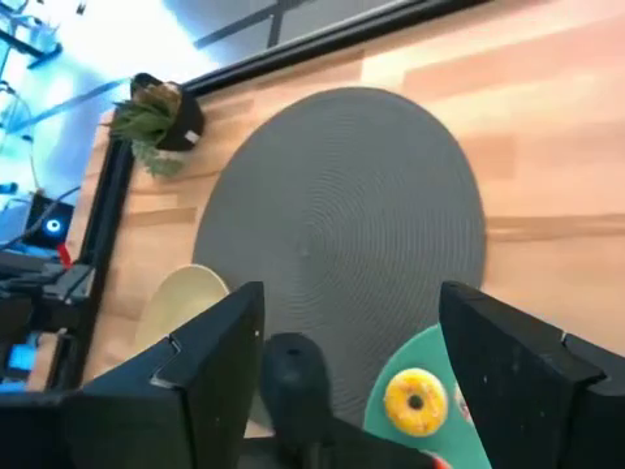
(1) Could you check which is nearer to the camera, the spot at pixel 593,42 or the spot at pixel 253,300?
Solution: the spot at pixel 253,300
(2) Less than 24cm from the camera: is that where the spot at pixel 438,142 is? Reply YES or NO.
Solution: NO
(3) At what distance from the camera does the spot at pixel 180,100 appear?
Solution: 58.0cm
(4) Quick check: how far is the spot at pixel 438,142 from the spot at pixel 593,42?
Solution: 14.0cm
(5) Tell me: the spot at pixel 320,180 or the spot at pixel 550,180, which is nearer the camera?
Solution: the spot at pixel 550,180
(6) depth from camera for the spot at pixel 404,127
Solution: 41.4cm
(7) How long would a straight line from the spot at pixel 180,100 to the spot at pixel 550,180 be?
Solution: 46.9cm
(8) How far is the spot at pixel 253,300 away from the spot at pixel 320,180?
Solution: 37.8cm
